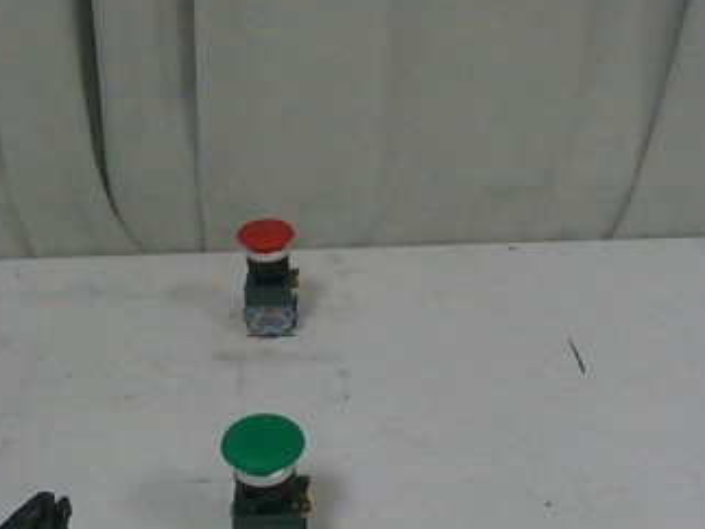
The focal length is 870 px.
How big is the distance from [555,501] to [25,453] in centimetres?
30.2

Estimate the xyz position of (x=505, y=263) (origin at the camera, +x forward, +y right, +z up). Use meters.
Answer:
(0.689, 0.119, 0.000)

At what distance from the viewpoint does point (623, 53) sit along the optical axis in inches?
24.60

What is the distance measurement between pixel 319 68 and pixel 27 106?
208 mm

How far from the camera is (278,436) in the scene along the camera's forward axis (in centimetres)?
38.8

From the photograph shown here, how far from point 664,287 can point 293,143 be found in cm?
29.5

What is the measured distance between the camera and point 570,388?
1.798 ft

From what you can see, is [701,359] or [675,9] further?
[675,9]

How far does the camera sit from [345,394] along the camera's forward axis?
54.4 centimetres

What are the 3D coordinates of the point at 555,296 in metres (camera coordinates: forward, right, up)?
(0.645, 0.149, -0.024)

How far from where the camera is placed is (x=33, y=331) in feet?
1.999

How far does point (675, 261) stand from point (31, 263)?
0.512 metres

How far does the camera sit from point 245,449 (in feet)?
1.249

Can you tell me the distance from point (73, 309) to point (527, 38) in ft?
1.237

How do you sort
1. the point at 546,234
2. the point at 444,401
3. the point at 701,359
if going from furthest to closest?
the point at 546,234
the point at 701,359
the point at 444,401

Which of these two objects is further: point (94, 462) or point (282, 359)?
point (282, 359)

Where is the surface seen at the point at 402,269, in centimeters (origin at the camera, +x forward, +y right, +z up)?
(68.0, 3.8, -0.5)

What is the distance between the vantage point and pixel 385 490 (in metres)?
0.468

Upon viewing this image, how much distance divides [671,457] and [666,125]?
26.5cm

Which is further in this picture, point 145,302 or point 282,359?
point 145,302

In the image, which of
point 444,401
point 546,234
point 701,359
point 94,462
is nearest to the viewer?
point 94,462

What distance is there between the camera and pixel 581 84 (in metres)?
0.634

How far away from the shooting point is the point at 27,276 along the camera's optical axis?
26.59 inches
